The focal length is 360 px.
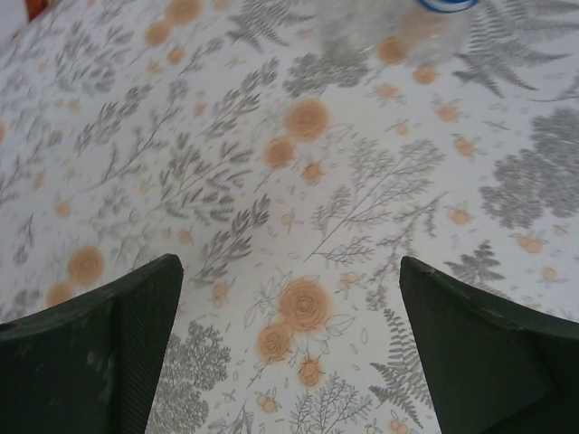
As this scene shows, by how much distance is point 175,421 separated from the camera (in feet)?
1.021

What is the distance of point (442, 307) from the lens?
10.4 centimetres

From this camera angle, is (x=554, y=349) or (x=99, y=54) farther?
(x=99, y=54)

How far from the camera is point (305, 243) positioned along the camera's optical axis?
0.319m

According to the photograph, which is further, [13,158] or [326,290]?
[13,158]

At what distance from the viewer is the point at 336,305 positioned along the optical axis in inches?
12.05

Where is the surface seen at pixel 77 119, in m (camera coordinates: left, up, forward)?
(0.228, 0.107, 0.383)

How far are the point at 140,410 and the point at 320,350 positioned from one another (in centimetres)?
21.2

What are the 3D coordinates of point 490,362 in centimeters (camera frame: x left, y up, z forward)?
(-4.6, -3.3, 7.9)

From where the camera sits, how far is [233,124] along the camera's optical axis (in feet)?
1.153

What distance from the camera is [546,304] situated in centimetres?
28.0

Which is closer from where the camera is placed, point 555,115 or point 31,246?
point 555,115

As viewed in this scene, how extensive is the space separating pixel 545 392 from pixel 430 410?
0.856 ft

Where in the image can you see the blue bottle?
(446, 4)

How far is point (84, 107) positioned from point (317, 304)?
325 mm

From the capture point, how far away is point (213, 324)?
32.1 cm

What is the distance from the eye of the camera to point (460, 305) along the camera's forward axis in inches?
3.64

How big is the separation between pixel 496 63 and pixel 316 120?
17.0 centimetres
